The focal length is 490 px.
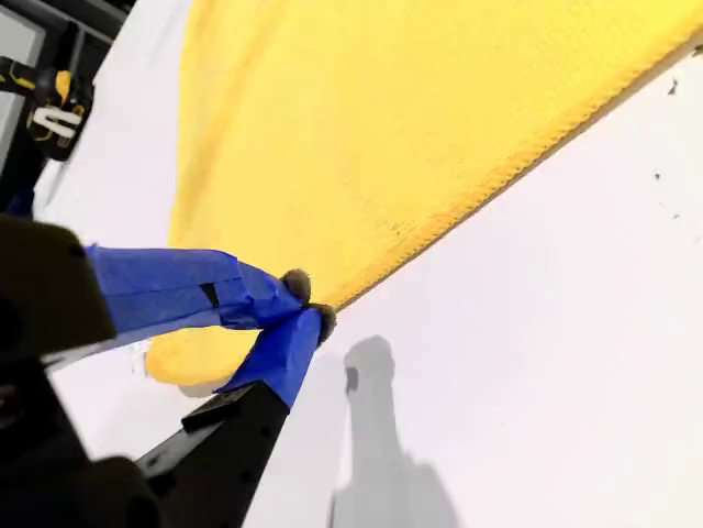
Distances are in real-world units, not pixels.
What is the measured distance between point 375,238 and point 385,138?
38 mm

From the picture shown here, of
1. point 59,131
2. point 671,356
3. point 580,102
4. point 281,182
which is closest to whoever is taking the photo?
point 671,356

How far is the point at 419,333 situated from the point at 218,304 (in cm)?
6.5

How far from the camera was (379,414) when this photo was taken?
0.476 ft

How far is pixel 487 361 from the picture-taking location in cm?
12.4

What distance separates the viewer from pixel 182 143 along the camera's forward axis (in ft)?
1.105

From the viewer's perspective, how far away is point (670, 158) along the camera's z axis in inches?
4.14

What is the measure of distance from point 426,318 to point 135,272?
0.083m

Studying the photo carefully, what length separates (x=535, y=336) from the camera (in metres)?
0.117

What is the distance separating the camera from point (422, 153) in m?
0.160

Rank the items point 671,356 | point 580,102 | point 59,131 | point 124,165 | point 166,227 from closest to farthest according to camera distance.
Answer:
1. point 671,356
2. point 580,102
3. point 166,227
4. point 124,165
5. point 59,131

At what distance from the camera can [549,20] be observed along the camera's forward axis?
13.7 cm

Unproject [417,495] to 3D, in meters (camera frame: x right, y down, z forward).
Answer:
(0.016, 0.060, 0.128)

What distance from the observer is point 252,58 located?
0.281 metres

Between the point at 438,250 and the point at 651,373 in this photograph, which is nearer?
the point at 651,373

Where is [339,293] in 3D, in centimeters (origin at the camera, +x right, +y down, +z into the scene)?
(-0.5, 1.0, 17.0)

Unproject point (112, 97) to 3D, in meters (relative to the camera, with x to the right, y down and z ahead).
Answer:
(-0.309, -0.211, 0.634)

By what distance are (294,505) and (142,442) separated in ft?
0.436

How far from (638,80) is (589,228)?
0.036 meters

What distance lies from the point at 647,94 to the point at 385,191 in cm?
8.0

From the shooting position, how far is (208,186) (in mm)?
283

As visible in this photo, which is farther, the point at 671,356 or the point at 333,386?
the point at 333,386

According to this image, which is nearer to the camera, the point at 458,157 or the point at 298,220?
the point at 458,157
